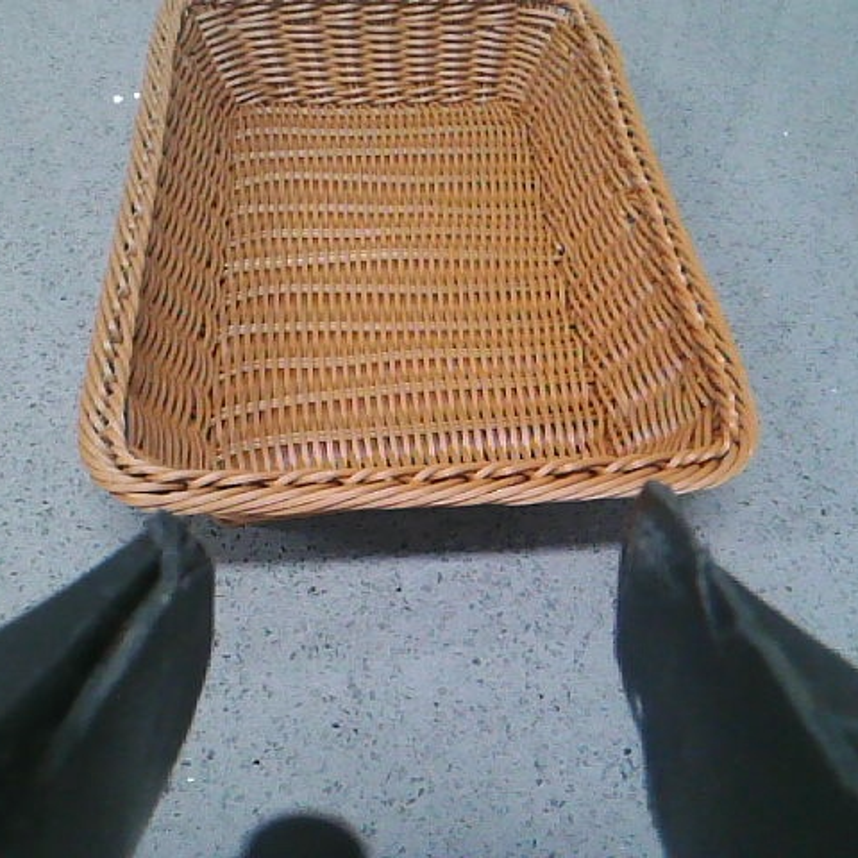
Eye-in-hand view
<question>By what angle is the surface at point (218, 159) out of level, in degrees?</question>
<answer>About 62 degrees</answer>
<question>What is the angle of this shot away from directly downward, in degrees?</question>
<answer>About 37 degrees</answer>
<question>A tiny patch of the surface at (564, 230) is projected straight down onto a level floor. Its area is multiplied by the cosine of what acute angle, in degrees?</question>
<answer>About 60 degrees</answer>
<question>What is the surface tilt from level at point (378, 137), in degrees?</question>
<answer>About 1 degree</answer>
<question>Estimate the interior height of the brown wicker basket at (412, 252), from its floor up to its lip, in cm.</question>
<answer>About 5.5 cm</answer>
